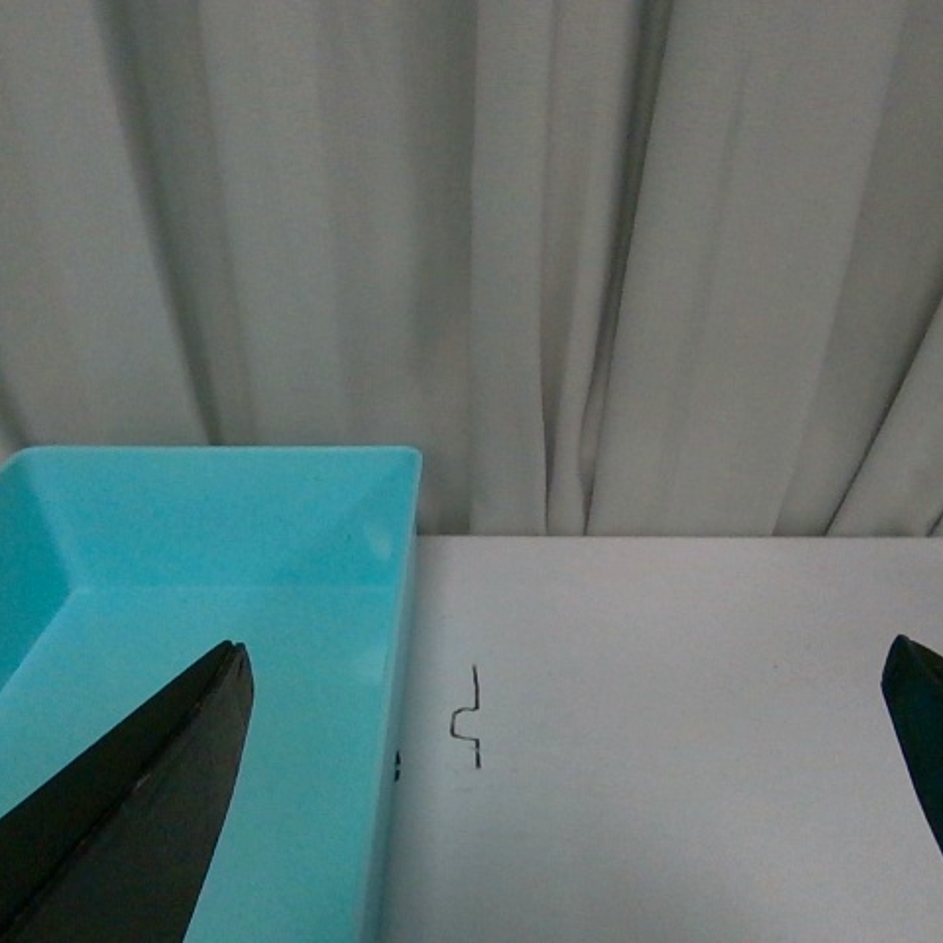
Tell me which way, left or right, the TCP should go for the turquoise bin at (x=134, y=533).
Left for the turquoise bin at (x=134, y=533).

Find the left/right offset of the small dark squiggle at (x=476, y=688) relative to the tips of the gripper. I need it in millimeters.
13 millimeters to the left, roughly.

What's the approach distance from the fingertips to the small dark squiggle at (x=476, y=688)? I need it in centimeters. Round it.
Looks like 25 centimeters.

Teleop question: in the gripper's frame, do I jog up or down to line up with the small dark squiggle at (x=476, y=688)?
You'd move down.

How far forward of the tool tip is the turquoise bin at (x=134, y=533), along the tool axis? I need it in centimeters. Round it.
33 centimeters in the pointing direction.

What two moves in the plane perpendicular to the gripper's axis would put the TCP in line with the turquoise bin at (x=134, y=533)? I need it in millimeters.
You'd move 226 millimeters to the left and 201 millimeters down.

